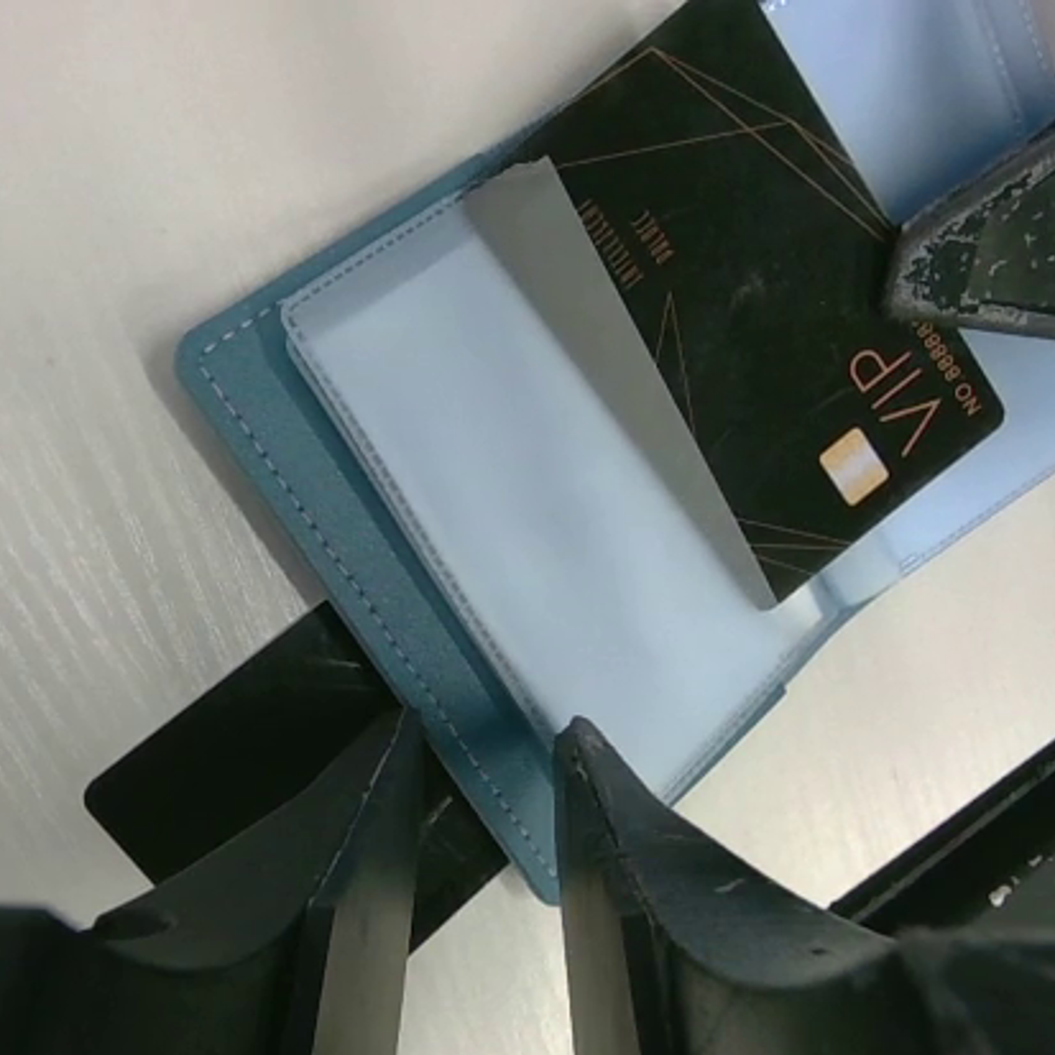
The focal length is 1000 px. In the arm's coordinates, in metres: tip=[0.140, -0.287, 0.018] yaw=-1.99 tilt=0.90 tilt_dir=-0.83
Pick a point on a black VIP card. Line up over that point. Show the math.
Black VIP card: at (742, 236)
Spot straight below the gripper: (463, 736)
Offset right in the image ~ 0.043 m
Offset up in the image ~ 0.077 m
Image right, in the arm's axes = (cos(yaw), sin(yaw)) = (cos(-1.99), sin(-1.99)) = (-0.407, -0.913)
Image up, in the arm's axes = (-sin(yaw), cos(yaw)) = (0.913, -0.407)
Move = offset right * image right + offset up * image up = 0.043 * (-0.407, -0.913) + 0.077 * (0.913, -0.407) = (0.053, -0.071) m
Target = tip + move = (0.140, -0.287) + (0.053, -0.071) = (0.193, -0.358) m
Length of the move = sqrt(0.053**2 + (-0.071)**2) = 0.089 m
Lined up to begin with (within 0.02 m)? 0.089 >= 0.02, so no
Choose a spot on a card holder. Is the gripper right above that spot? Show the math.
Card holder: at (524, 588)
Spot straight below the gripper: (463, 736)
Offset right in the image ~ 0.012 m
Offset up in the image ~ 0.023 m
Image right, in the arm's axes = (cos(yaw), sin(yaw)) = (cos(-1.99), sin(-1.99)) = (-0.407, -0.913)
Image up, in the arm's axes = (-sin(yaw), cos(yaw)) = (0.913, -0.407)
Move = offset right * image right + offset up * image up = 0.012 * (-0.407, -0.913) + 0.023 * (0.913, -0.407) = (0.016, -0.020) m
Target = tip + move = (0.140, -0.287) + (0.016, -0.020) = (0.156, -0.307) m
Length of the move = sqrt(0.016**2 + (-0.020)**2) = 0.026 m
Lined up (within 0.02 m)? 0.026 >= 0.02, so no
